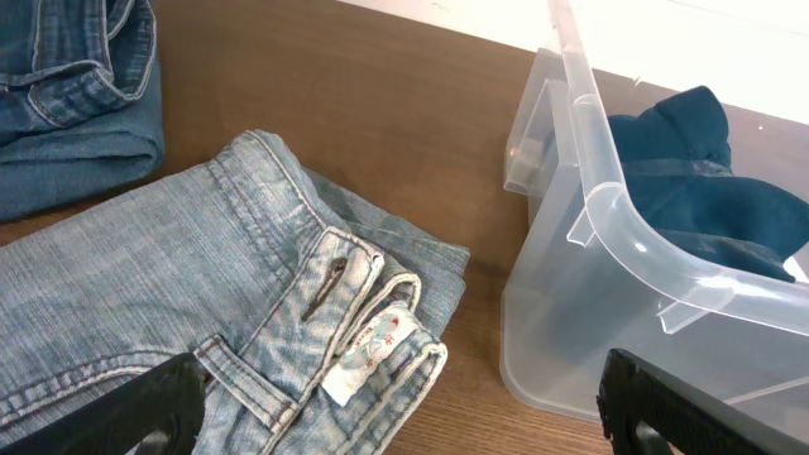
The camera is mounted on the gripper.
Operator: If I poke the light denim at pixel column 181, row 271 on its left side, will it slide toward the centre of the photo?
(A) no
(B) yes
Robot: B
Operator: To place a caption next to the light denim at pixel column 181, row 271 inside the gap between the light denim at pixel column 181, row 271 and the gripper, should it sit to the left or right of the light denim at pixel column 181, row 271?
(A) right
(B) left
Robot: A
